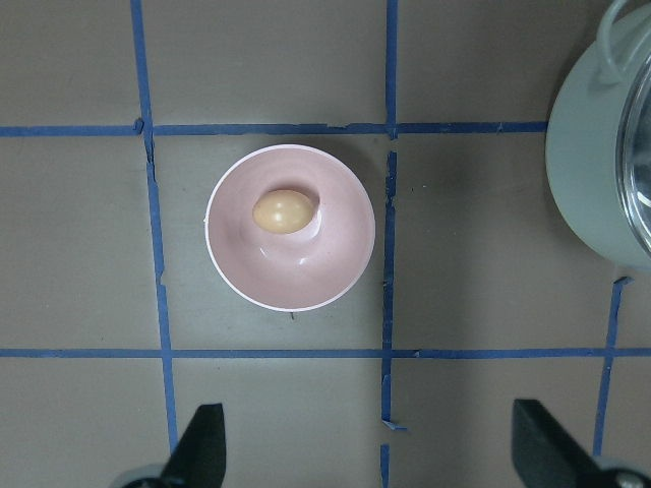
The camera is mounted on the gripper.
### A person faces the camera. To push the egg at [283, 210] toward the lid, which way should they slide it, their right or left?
left

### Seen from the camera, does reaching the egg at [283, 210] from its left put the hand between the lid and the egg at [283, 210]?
no

